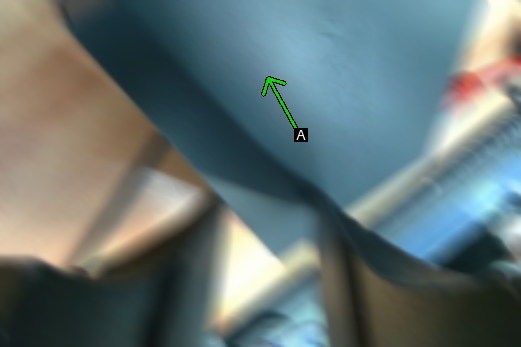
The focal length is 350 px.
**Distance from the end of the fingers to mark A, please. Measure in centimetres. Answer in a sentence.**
The fingertips are 7 centimeters from mark A.

